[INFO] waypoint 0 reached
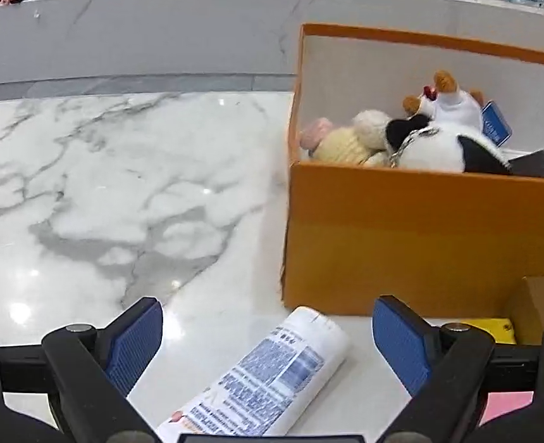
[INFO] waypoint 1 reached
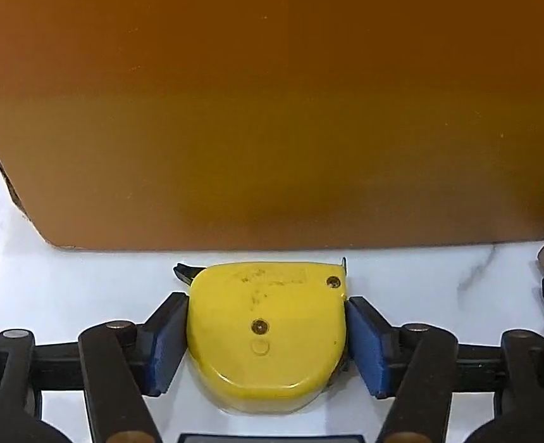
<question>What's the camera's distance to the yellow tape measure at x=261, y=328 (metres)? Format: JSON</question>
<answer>{"answer_m": 0.138}</answer>
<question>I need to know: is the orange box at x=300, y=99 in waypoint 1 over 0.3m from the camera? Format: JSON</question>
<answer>{"answer": false}</answer>
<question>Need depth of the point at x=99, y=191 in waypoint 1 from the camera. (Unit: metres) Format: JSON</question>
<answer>{"answer_m": 0.150}</answer>
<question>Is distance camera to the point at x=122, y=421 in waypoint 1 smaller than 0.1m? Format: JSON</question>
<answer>{"answer": true}</answer>
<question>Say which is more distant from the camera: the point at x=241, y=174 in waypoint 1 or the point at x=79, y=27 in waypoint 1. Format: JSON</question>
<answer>{"answer": "point at x=241, y=174 in waypoint 1"}</answer>
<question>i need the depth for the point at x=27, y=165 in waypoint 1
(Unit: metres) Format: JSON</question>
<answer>{"answer_m": 0.140}</answer>
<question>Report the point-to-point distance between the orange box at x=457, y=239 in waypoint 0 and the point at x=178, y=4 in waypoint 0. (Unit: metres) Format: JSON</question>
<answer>{"answer_m": 1.315}</answer>
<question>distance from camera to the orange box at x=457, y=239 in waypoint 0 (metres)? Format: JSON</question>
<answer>{"answer_m": 0.245}</answer>
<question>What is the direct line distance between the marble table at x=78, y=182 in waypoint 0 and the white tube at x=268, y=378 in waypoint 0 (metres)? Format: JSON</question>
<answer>{"answer_m": 0.259}</answer>
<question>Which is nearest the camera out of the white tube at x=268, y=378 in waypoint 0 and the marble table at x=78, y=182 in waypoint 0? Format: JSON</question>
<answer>{"answer": "white tube"}</answer>
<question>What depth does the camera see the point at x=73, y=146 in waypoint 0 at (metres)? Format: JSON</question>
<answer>{"answer_m": 0.441}</answer>
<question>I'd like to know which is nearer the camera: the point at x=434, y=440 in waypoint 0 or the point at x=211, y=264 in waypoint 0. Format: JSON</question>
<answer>{"answer": "point at x=434, y=440 in waypoint 0"}</answer>
